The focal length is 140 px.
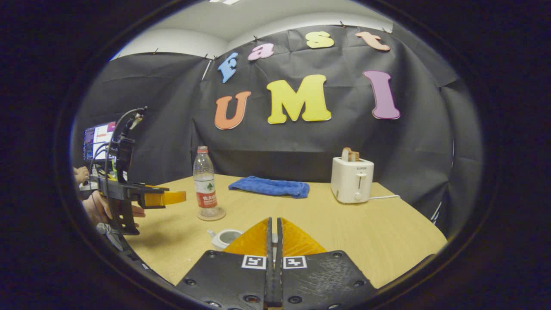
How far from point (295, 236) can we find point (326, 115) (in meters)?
0.639

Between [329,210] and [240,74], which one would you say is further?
[240,74]

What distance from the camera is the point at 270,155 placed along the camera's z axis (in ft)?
2.472

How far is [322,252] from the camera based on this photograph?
0.072 m

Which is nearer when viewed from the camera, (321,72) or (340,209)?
(340,209)

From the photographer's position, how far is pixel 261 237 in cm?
9.9

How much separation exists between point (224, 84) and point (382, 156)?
4.046 ft

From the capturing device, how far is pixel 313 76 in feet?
1.991

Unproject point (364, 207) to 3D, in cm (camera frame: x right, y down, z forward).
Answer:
(29.6, 18.7, 36.5)

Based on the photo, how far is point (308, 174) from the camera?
689 millimetres

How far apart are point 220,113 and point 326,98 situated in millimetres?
740

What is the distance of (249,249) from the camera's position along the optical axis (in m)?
0.079

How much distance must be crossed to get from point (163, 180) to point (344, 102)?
53.89 inches

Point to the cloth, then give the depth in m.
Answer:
(270, 187), 0.587 m

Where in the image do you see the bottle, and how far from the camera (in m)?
[205,183], 0.326 m

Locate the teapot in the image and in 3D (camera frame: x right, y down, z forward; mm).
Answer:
(224,237), at (-92, 156, 187)

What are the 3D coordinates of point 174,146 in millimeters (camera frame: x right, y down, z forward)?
(-844, -115, 895)

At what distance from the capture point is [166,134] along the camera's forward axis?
833 mm

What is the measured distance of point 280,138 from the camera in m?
0.727

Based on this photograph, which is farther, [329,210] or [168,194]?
[329,210]
